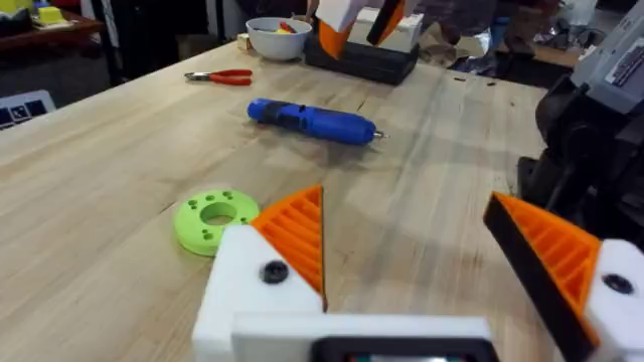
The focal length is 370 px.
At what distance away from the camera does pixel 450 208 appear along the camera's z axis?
1.511 feet

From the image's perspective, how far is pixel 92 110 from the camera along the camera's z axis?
0.60 metres

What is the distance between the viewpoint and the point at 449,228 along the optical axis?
43.0cm

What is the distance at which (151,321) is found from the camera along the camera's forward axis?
0.30 metres

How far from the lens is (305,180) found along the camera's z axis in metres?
0.48

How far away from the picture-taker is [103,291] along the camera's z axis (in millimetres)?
324

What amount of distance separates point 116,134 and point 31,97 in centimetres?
102.7

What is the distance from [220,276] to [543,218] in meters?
0.14

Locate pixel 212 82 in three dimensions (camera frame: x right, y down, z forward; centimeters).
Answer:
(-21.0, -20.2, 72.5)

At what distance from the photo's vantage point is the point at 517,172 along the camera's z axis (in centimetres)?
53.1

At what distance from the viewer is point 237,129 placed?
1.903 feet

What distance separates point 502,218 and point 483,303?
0.684ft

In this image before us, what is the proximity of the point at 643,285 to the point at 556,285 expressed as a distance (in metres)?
0.03

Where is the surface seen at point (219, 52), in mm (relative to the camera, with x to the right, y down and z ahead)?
(-237, -316, 877)

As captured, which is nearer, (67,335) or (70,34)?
(67,335)

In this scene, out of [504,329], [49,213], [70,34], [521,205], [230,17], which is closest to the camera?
[521,205]

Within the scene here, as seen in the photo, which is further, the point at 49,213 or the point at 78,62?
the point at 78,62

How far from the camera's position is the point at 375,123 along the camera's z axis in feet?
2.10

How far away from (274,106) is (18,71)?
3.27 m

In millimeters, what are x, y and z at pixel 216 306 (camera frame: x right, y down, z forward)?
(-33, 39, 117)

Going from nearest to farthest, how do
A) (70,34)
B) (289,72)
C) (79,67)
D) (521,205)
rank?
1. (521,205)
2. (289,72)
3. (70,34)
4. (79,67)

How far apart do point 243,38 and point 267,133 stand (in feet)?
1.41

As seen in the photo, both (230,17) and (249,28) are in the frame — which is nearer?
(249,28)
